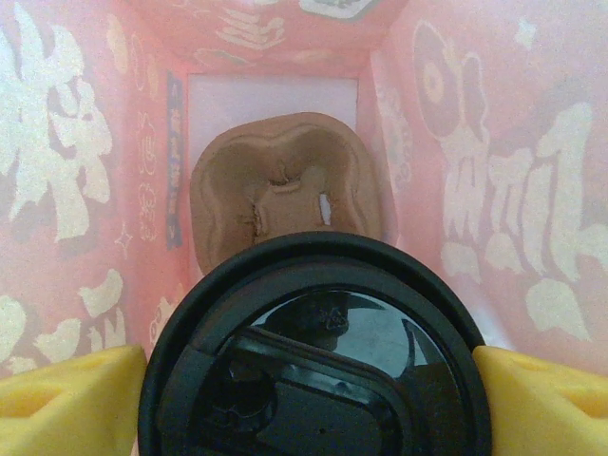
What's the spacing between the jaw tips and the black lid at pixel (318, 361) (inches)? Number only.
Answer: 0.7
